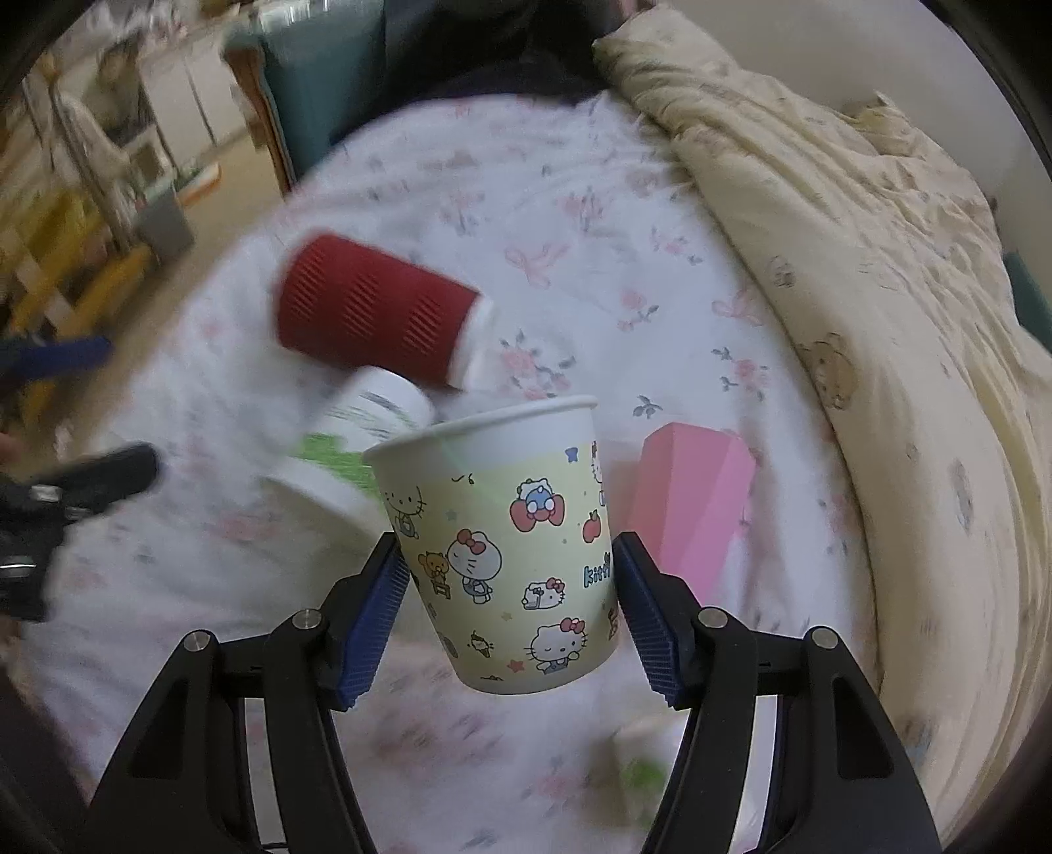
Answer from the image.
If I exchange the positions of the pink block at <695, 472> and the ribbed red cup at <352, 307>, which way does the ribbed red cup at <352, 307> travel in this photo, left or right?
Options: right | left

right

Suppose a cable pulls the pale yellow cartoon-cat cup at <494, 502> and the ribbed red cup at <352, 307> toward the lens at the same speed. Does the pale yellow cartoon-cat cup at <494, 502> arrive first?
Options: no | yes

yes

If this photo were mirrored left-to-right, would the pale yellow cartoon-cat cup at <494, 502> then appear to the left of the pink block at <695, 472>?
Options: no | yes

no

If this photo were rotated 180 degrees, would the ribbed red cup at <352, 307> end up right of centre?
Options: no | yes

yes

